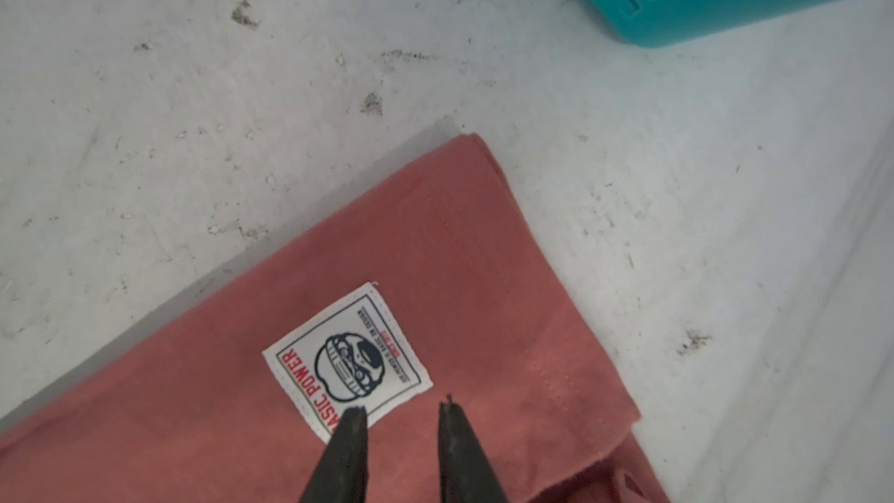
Q1. Is the strip of image to the left of the marble wider than the strip to its right?
A1. No

Q2. Which side of the image centre is crowded by the marble, right or left?
A2. Left

